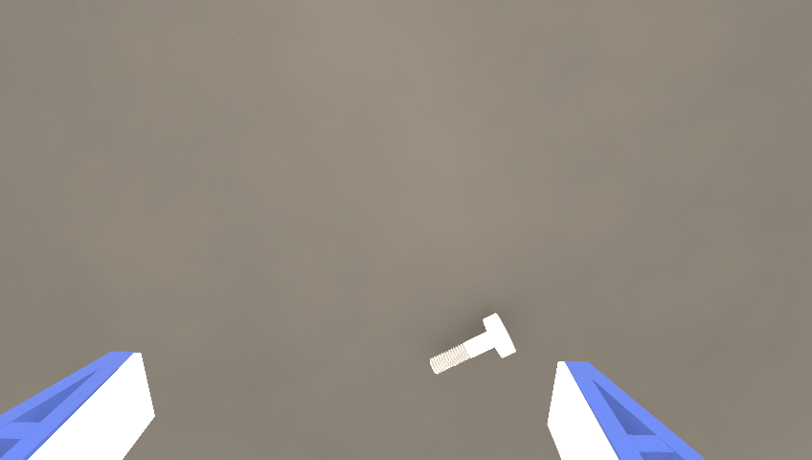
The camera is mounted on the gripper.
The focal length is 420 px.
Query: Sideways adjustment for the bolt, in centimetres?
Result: right by 3.6 cm
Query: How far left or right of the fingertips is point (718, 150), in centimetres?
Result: right by 10.9 cm
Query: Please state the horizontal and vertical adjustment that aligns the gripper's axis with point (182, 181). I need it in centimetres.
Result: left by 5.9 cm, then up by 2.9 cm
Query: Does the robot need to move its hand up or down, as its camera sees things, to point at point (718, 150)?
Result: up
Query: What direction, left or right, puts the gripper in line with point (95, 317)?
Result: left
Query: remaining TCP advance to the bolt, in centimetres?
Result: approximately 5.3 cm
